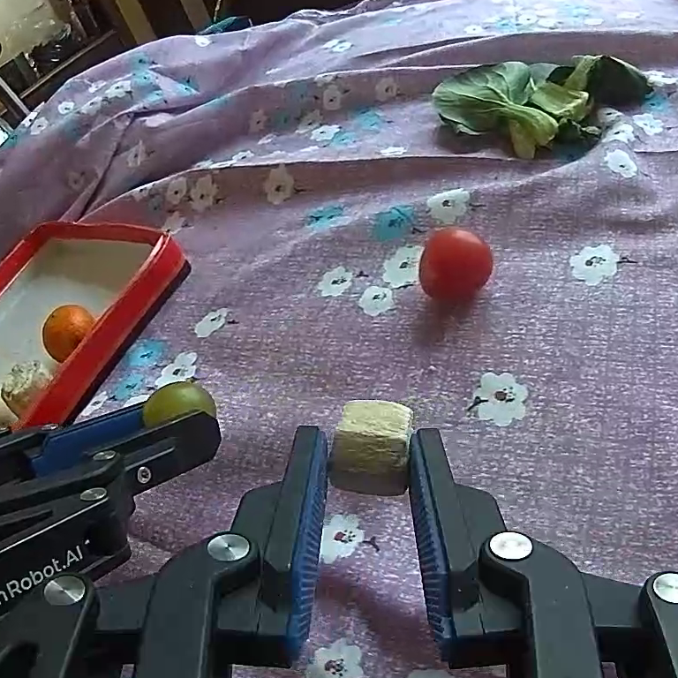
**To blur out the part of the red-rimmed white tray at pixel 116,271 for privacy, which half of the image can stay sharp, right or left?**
right

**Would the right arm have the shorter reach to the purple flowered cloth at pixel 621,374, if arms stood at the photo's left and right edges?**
yes

